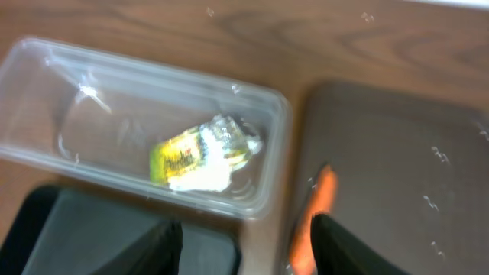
**Question:** Determine the vertical component, in the gripper camera image, of the carrot's offset from the gripper's pointing line.
Options: up by 19.0 cm | down by 19.0 cm
**Answer:** down by 19.0 cm

**Question:** The gripper needs to line up with the carrot; what side-to-side move does that take?
Options: right by 6.7 cm | left by 6.7 cm
**Answer:** right by 6.7 cm

**Question:** I need the approach-axis distance from the fingertips to the carrot.
Options: 13.5 cm | 24.9 cm | 7.3 cm
**Answer:** 13.5 cm

